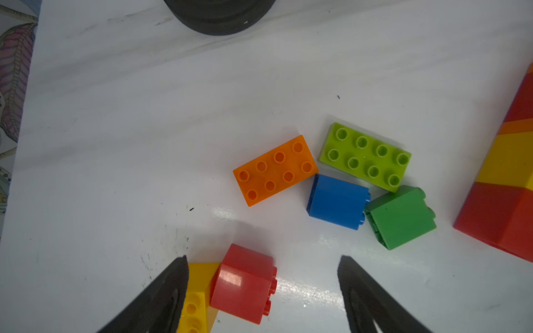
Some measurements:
[INFO] the lime brick seen at 364,157 overall length: 6.4 centimeters
[INFO] the blue brick seen at 337,202 est. width: 4.1 centimeters
[INFO] width of the orange brick seen at 275,170: 3.1 centimeters
[INFO] the orange brick seen at 275,170 length: 6.2 centimeters
[INFO] line length the lime brick seen at 364,157 to the yellow brick seen at 197,294: 15.3 centimeters
[INFO] the red brick seen at 243,284 observed depth: 13.3 centimeters
